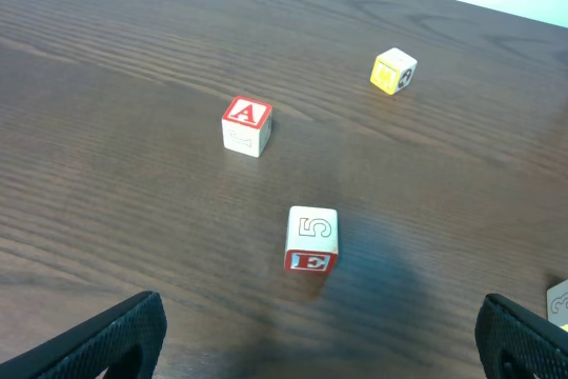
After a horizontal flip of the picture, would the drawing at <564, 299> sit further to the right or left than the cube at <311, 243>?
=> left
Pushing the drawing leftward: does that bring it nearer the image centre?
=> yes
